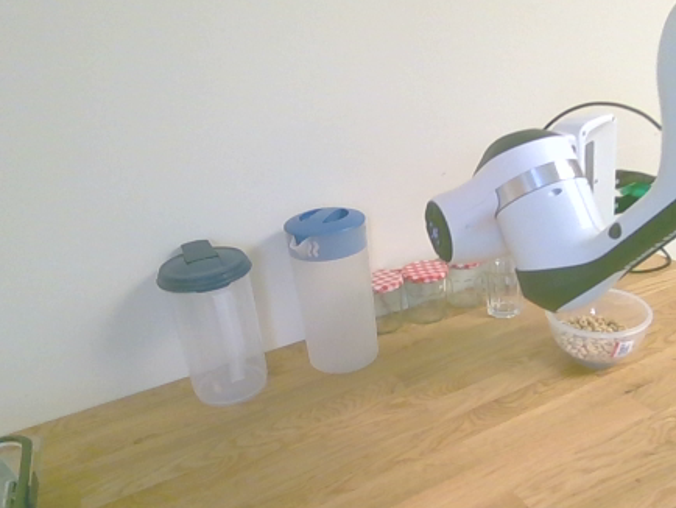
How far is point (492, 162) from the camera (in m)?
0.605
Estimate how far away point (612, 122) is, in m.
0.729
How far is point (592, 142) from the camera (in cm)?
72.3
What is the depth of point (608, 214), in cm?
77.1
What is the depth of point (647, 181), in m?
0.803
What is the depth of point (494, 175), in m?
0.601
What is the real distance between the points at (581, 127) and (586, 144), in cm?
2.4
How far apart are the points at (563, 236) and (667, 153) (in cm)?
13.0
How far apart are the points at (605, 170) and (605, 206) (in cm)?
4.5
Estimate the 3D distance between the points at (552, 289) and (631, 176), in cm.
29.3
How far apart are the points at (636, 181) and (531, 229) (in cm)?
28.3
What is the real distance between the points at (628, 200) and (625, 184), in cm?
2.3
